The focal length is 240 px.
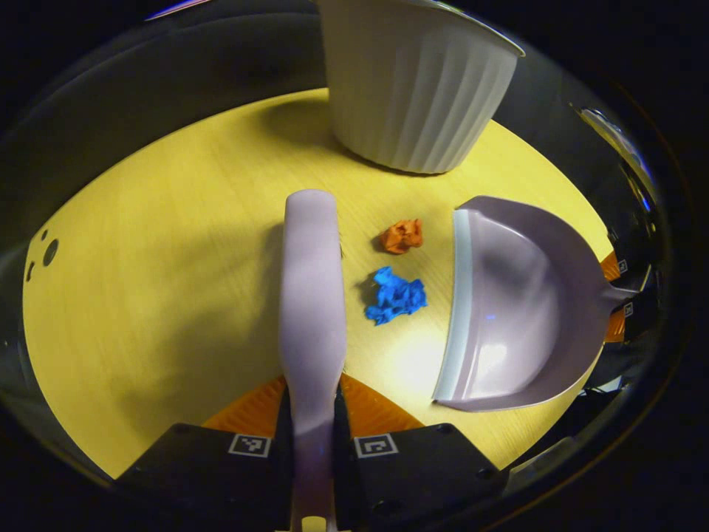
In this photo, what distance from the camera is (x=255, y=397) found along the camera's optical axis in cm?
9.9

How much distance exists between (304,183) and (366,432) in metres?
0.25

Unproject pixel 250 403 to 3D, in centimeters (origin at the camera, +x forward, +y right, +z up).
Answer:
(9.2, -4.9, -8.0)

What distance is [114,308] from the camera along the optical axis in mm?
149

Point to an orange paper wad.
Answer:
(401, 236)

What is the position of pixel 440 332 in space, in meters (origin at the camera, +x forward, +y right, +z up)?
(0.199, 0.081, -0.067)

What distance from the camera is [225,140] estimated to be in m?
0.25

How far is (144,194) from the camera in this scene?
7.92 inches

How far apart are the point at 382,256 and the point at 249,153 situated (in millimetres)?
214

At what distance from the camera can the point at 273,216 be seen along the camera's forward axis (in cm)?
21.3

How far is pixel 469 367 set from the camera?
0.617ft

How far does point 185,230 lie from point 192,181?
8.1 cm

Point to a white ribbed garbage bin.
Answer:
(416, 80)

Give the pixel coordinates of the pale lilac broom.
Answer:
(312, 295)

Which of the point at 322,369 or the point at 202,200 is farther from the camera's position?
the point at 202,200

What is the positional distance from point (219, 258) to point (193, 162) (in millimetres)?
175

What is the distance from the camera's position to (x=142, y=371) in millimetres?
135

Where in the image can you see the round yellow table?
[150, 295]

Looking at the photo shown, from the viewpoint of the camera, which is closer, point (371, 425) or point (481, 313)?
point (371, 425)

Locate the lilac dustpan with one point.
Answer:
(516, 310)

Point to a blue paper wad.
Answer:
(396, 295)

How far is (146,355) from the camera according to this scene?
0.14 metres
